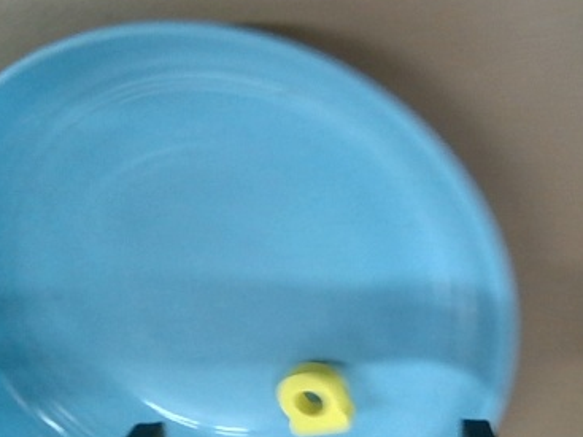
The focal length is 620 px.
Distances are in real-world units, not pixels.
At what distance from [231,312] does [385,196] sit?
71 millimetres

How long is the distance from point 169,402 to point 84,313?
1.83 inches

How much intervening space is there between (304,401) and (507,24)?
0.145 metres

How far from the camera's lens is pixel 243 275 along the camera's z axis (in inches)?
8.43

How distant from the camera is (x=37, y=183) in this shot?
209mm

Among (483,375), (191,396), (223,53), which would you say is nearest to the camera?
(223,53)

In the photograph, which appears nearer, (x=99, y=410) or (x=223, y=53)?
(x=223, y=53)

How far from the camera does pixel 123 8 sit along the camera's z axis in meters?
0.193

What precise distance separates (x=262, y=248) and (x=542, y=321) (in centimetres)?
10.0

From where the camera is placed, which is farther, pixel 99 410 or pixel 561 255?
pixel 99 410

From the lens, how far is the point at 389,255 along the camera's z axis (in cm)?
20.0

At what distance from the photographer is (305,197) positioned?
0.199m

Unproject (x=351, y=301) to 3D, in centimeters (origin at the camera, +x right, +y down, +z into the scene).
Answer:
(2.1, 2.8, 21.0)

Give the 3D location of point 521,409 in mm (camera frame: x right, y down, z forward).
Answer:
(86, 71, 221)

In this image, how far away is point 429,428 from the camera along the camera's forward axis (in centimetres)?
21.5

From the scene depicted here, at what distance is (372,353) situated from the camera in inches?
8.51

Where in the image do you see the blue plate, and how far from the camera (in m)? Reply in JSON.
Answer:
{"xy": [158, 221], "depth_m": 0.211}

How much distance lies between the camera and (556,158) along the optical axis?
185mm
